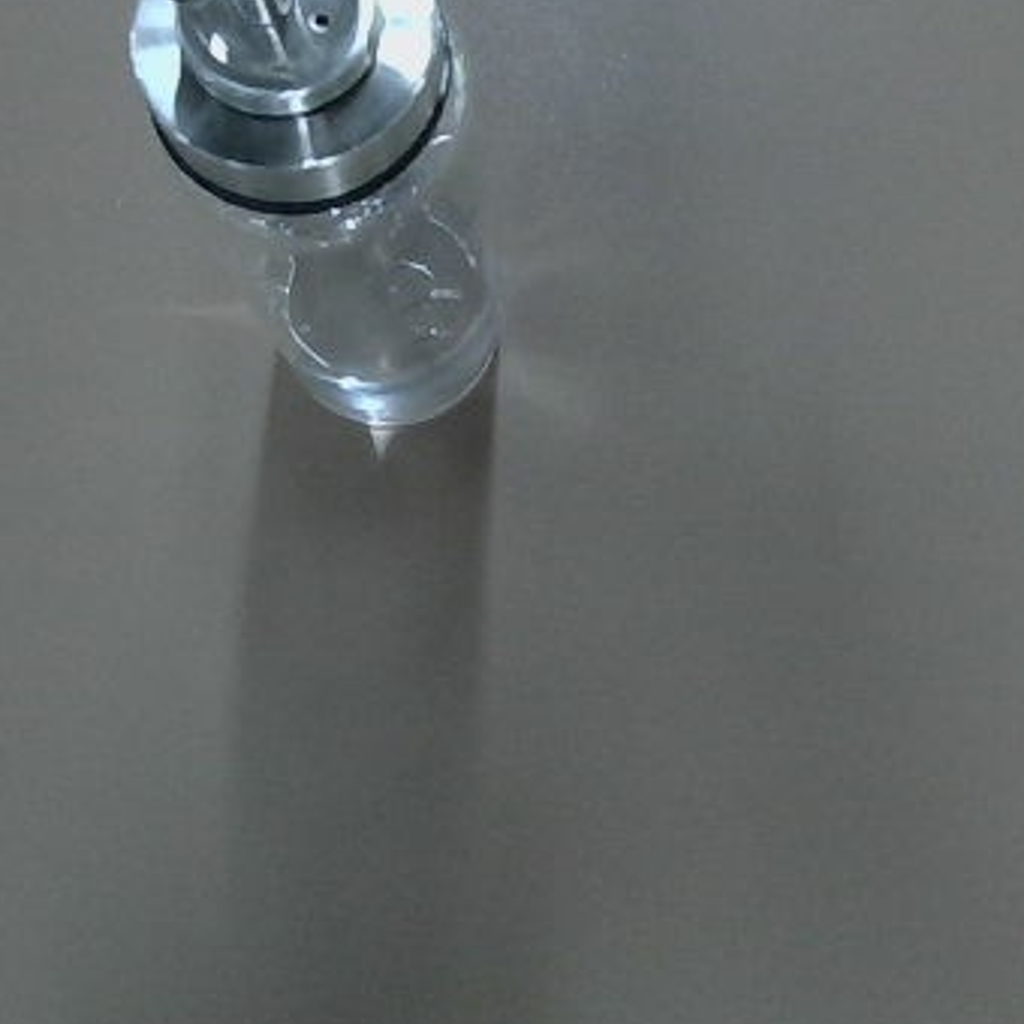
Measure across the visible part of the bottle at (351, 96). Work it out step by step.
Actual size: about 5.1 cm
Edges: (178, 166), (457, 54)
Size in the image = sqrt((457 - 178)^2 + (166 - 54)^2) = 301 px
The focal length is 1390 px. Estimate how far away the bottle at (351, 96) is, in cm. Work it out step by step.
Distance from the camera = focal length * actual size / size in the image = 1390 * 5.1 / 301 = 23.6 cm
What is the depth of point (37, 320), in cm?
39.0
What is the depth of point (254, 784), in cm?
35.3
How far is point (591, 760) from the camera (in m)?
0.35
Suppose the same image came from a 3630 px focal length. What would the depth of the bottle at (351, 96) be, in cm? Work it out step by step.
Distance from the camera = focal length * actual size / size in the image = 3630 * 5.1 / 301 = 61.5 cm
